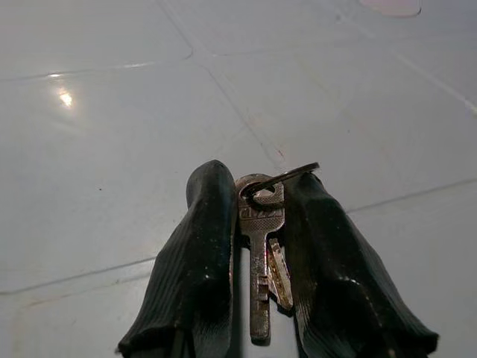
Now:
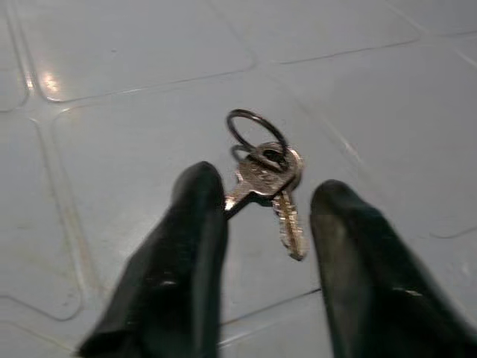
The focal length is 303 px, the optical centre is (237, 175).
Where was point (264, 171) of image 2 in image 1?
moved
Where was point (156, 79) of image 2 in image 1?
hidden
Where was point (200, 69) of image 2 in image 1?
hidden
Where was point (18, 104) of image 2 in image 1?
out of view
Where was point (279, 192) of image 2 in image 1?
moved
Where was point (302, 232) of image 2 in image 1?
moved
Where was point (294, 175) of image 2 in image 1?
moved
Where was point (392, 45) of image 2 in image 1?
out of view
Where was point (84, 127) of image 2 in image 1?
out of view
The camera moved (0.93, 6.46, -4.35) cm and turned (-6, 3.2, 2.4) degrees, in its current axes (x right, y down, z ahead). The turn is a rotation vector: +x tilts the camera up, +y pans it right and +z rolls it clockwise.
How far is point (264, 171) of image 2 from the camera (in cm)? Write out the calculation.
Match in image 1: it moved, so can't triangulate
Depth ≈ 11.8 cm
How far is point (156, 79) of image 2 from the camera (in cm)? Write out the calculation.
Match in image 1: hidden, so can't triangulate
Depth ≈ 13.8 cm
